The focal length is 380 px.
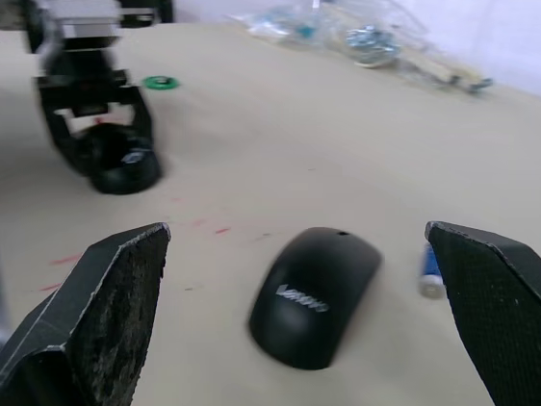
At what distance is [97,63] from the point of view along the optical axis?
307 mm

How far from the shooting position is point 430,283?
0.760ft

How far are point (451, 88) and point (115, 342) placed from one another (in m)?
0.71

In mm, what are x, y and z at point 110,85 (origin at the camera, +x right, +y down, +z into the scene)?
(-137, -101, 321)

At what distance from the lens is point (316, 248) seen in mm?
223

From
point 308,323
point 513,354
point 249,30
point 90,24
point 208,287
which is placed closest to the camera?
point 513,354

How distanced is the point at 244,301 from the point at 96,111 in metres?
0.22

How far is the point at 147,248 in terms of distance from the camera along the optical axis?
8.7cm

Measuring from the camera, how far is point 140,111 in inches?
13.31

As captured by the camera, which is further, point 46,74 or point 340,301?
point 46,74

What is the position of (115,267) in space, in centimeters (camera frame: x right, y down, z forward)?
(-2.8, 1.2, 6.8)

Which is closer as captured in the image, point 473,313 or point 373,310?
point 473,313

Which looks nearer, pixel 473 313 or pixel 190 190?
pixel 473 313

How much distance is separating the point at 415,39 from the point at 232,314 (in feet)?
2.25

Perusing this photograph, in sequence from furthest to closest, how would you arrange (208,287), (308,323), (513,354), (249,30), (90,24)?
(249,30) → (90,24) → (208,287) → (308,323) → (513,354)

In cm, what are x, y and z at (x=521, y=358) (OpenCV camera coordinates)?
(4.5, 2.8, 6.7)

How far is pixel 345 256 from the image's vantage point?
0.734 ft

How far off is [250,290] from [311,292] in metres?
0.05

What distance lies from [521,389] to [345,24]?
2.680ft

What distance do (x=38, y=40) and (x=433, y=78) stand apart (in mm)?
597

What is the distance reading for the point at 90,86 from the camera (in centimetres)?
31.1

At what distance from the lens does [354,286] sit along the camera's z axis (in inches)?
8.20

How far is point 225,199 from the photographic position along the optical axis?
0.31 meters
